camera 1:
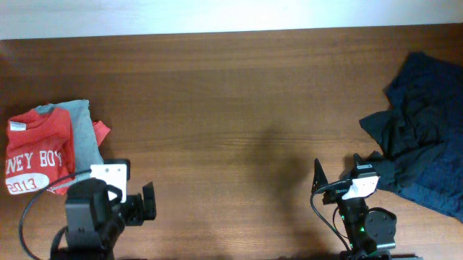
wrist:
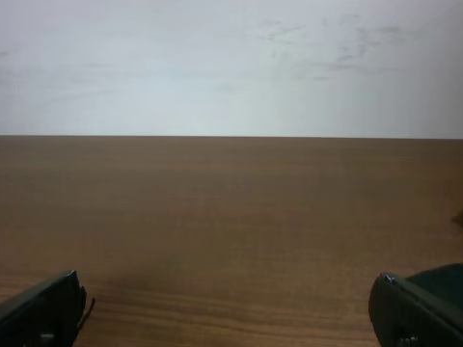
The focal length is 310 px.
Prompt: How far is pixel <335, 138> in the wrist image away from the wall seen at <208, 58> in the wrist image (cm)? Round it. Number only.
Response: 28

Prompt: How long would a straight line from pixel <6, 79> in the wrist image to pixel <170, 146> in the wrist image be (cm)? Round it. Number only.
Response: 37

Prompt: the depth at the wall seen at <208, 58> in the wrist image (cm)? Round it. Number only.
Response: 57

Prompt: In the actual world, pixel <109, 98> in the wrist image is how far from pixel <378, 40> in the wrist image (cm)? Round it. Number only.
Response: 51

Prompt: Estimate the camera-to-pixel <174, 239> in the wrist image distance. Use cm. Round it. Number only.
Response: 37

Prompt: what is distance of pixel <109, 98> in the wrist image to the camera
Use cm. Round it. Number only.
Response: 62

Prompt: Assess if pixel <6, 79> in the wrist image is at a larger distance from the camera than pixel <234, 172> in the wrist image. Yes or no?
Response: yes

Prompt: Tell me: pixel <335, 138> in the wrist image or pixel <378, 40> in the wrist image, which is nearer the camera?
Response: pixel <378, 40> in the wrist image

